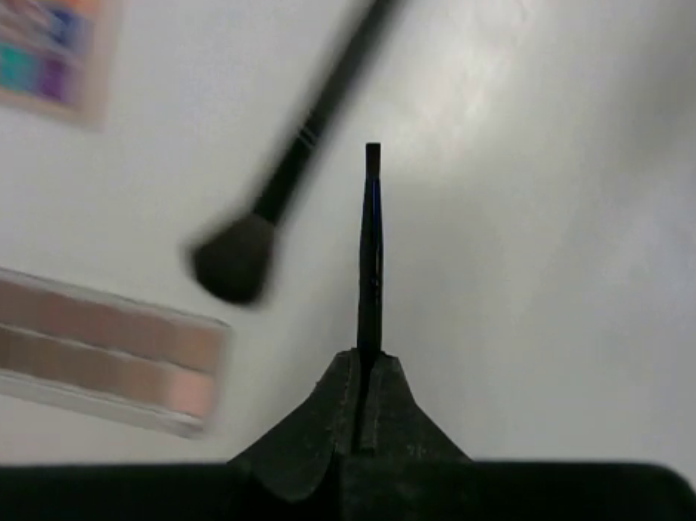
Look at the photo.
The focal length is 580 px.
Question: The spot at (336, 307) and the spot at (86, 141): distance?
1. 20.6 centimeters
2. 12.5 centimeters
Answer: 2

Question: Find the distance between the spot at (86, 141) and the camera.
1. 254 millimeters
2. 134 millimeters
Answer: 1

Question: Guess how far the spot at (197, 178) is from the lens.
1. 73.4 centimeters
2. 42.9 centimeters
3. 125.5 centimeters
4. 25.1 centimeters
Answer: 4

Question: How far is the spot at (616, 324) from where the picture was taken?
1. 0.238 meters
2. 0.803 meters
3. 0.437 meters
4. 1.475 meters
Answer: 1

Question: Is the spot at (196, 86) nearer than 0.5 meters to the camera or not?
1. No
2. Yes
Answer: 2

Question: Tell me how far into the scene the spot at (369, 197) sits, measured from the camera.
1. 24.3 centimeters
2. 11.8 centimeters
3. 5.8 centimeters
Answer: 1

